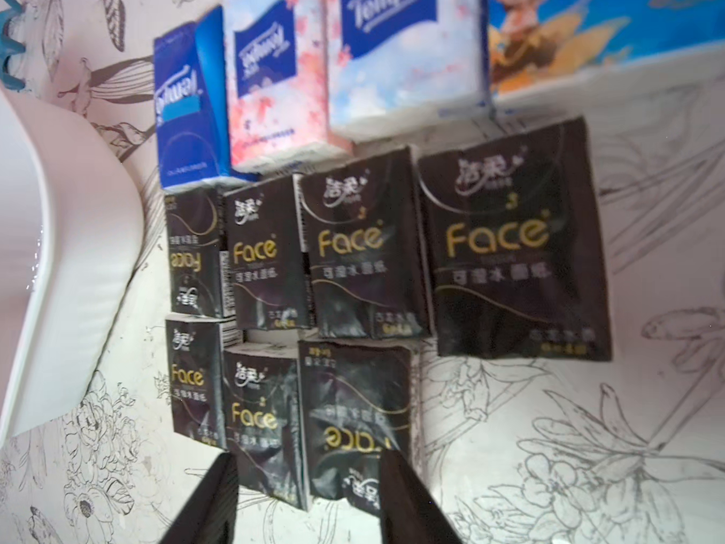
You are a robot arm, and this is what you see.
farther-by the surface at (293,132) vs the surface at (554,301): 27 mm
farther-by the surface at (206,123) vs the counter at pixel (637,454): 34 mm
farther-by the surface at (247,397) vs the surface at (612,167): 42 mm
